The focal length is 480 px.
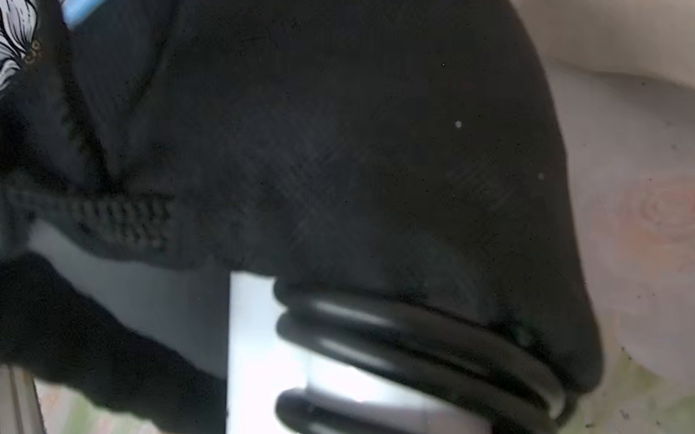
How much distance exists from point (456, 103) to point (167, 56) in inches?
2.22

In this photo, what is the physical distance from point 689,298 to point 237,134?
206mm

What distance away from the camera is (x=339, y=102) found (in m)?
0.088

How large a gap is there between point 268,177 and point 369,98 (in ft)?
0.076

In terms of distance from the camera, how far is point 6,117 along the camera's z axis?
91 millimetres

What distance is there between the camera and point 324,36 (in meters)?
0.097

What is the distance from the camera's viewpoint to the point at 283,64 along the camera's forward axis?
0.093 meters

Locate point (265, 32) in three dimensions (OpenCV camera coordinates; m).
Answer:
(-0.015, -0.034, 0.097)

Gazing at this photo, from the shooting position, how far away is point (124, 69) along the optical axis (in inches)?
3.83

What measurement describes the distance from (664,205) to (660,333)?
0.060m

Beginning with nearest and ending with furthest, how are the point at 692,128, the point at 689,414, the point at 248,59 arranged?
the point at 248,59, the point at 689,414, the point at 692,128

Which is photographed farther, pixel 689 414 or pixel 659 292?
pixel 659 292

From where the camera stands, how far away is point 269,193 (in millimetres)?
84

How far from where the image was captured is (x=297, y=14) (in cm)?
9.9

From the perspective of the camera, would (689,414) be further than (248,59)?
Yes

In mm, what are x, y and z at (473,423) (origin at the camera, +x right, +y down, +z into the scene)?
(21, 31, 77)

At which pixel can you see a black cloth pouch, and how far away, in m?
[336, 88], 0.090 m

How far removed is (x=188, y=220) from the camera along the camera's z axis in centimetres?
8.6
